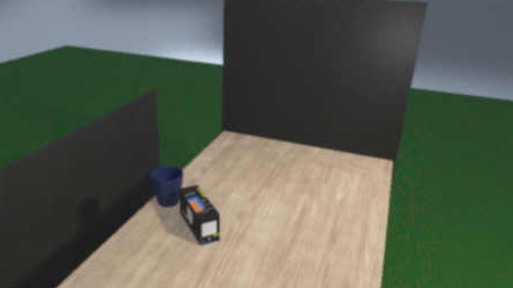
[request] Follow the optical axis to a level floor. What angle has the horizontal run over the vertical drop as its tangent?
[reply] 65°
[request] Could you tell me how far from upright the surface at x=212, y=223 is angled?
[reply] 1°
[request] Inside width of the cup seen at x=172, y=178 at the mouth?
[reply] 0.086 m
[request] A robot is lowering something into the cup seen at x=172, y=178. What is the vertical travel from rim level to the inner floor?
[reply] 0.090 m
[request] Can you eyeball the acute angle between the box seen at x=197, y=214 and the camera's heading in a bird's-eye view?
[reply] 30°
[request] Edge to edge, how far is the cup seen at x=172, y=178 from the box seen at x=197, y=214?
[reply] 0.028 m
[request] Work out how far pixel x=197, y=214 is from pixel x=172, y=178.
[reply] 0.237 m
